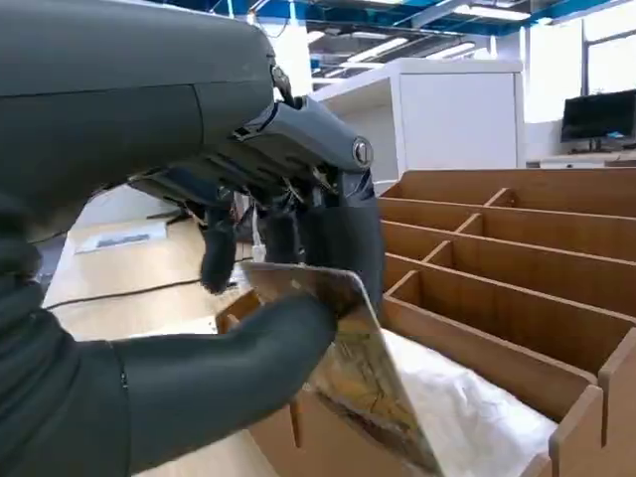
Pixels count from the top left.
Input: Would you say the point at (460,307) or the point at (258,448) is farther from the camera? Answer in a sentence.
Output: As for the point at (460,307) and the point at (258,448), the farther away is the point at (258,448).
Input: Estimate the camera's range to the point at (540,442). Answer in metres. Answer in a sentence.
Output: From where the picture was taken, the point at (540,442) is about 0.119 metres away.
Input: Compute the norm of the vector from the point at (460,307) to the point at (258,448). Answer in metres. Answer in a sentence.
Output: Measured in 3D, the distance from the point at (460,307) to the point at (258,448) is 0.149 metres.
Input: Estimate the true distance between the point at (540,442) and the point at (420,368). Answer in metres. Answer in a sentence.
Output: The point at (540,442) and the point at (420,368) sit about 0.047 metres from each other.
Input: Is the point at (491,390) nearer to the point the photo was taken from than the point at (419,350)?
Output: Yes
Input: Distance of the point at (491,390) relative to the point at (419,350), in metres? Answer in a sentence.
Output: The actual distance between the point at (419,350) and the point at (491,390) is close to 0.035 metres.
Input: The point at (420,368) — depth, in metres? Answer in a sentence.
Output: From the lens, the point at (420,368) is about 0.157 metres away.
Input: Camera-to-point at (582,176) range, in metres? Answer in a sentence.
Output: As far as I can tell, the point at (582,176) is 0.201 metres from the camera.
